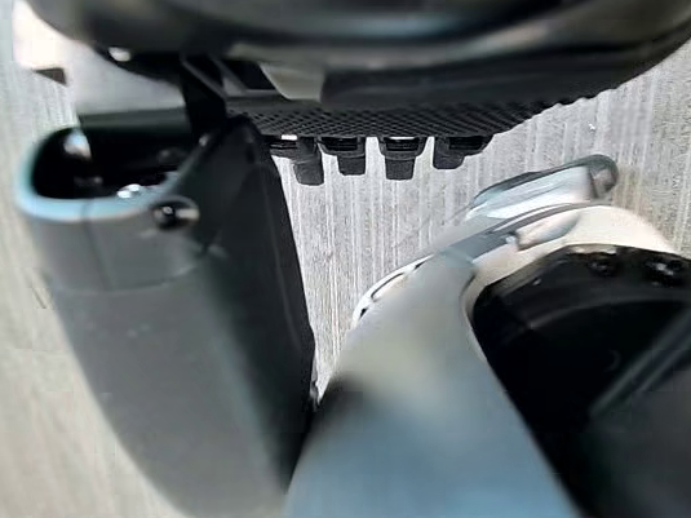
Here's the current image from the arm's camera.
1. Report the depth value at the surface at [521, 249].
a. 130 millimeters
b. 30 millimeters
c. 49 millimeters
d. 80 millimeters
a
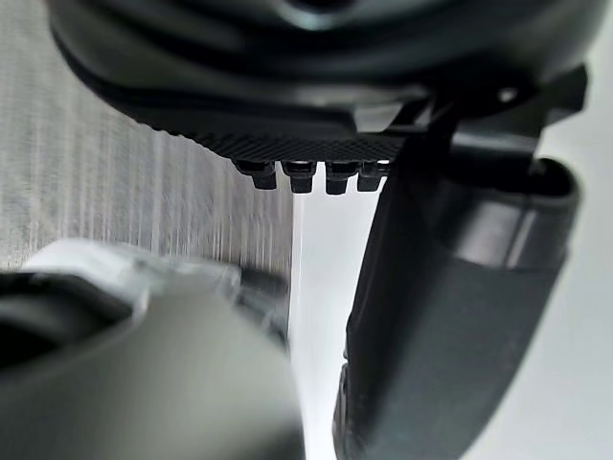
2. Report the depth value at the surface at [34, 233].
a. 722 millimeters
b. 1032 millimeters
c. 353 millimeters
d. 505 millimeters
d
